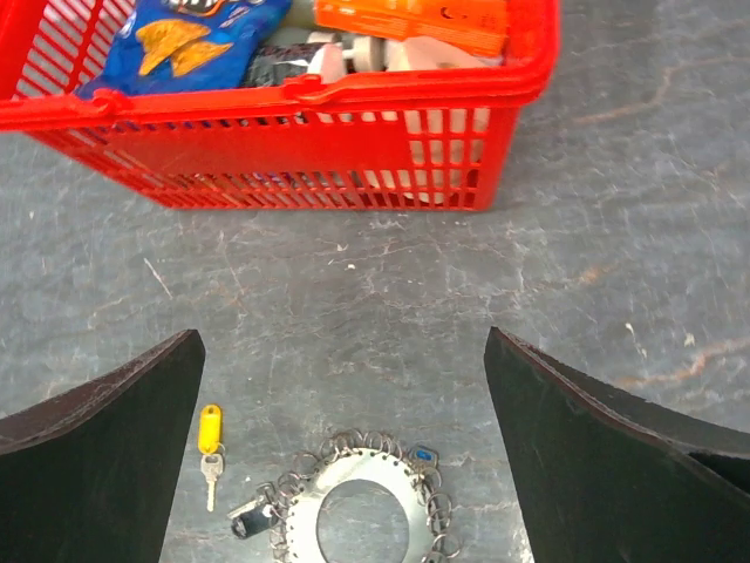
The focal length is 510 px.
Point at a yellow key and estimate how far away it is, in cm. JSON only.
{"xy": [208, 442], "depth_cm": 50.2}
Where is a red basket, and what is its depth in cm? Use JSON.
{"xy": [383, 140], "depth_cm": 37.7}
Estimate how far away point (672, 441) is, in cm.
6.9
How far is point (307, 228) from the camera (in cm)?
55.8
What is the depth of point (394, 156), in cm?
40.2
